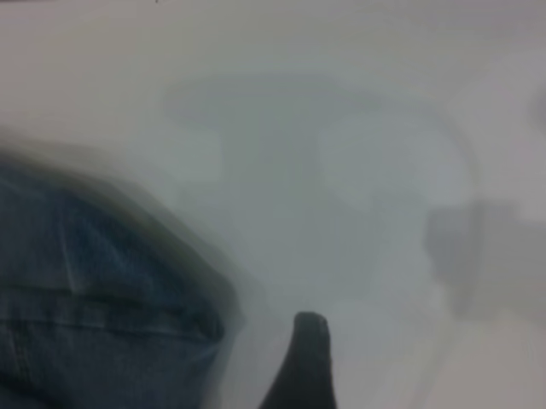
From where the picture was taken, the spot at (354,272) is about 274 millimetres away.
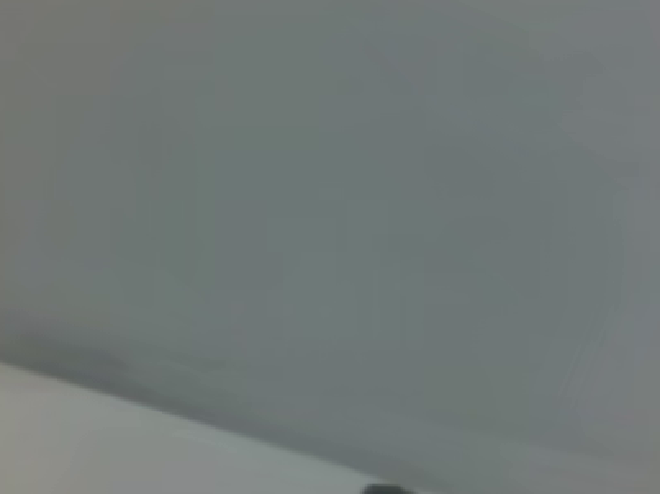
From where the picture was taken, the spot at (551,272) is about 815 millimetres away.
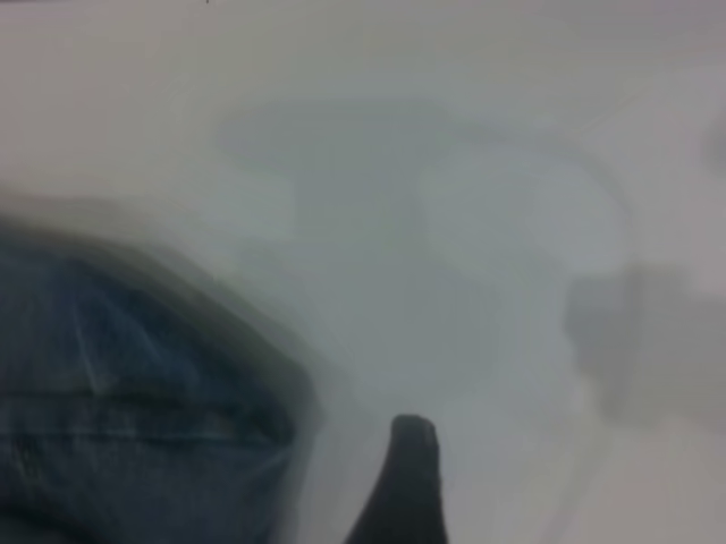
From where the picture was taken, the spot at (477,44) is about 275 millimetres away.
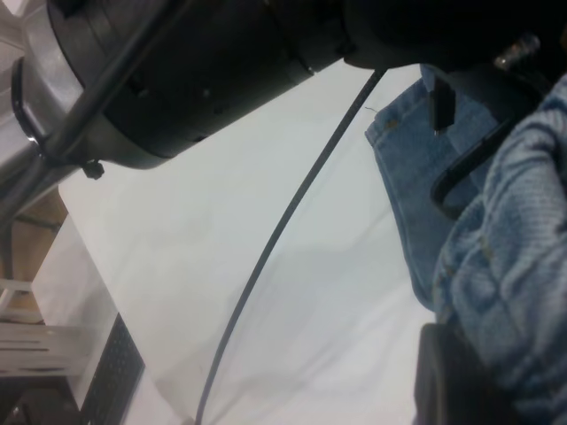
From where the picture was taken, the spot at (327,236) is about 437 millimetres away.
